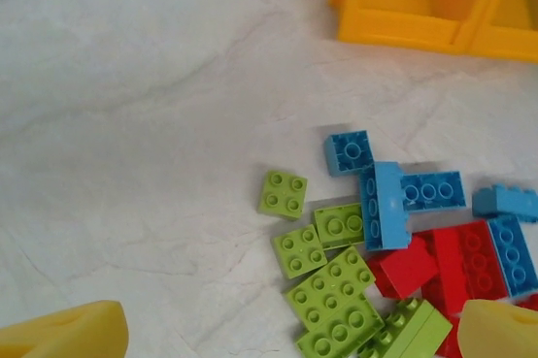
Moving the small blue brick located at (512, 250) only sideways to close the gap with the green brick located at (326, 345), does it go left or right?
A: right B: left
B
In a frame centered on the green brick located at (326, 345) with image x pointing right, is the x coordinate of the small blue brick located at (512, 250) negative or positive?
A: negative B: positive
B
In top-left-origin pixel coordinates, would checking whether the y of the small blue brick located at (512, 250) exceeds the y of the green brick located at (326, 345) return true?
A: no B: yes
A
